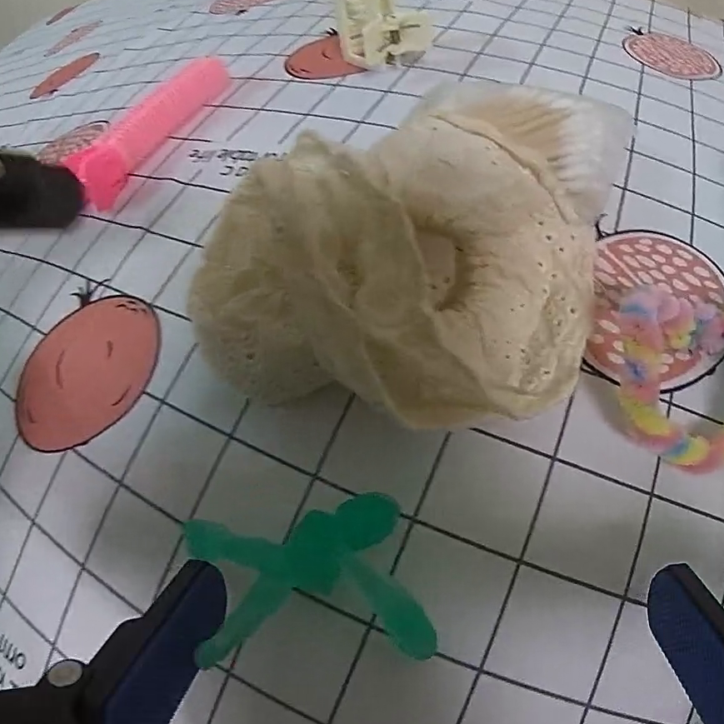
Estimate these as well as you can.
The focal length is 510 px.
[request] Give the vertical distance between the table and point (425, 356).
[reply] roughly 0.033 m
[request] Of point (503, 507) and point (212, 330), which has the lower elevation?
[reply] point (503, 507)
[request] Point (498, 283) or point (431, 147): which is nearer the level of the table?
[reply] point (498, 283)
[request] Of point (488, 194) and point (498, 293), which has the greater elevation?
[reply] point (488, 194)
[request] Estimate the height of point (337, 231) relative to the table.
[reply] roughly 0.045 m
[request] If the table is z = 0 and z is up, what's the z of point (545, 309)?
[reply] roughly 0.017 m
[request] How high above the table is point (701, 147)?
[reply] roughly 0.000 m
